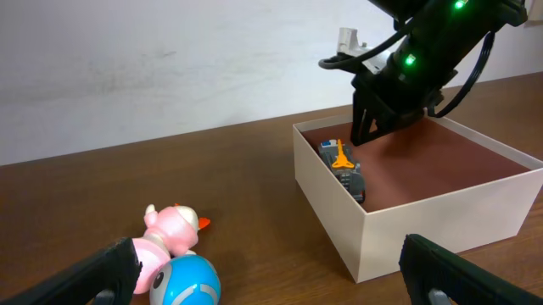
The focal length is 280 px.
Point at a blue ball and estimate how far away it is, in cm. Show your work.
Location: (185, 283)
Opposite edges: (154, 280), (218, 280)
Apparent span = 218 - 154 = 64 px
Physical span ≈ 5.3 cm
Distance from the camera = focal length * physical span / apparent span = 280 * 5.3 / 64 = 23.2 cm
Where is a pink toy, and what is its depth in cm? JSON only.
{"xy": [170, 236], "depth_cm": 29.8}
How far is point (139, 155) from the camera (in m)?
0.55
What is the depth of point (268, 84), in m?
0.61
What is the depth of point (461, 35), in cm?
23.3
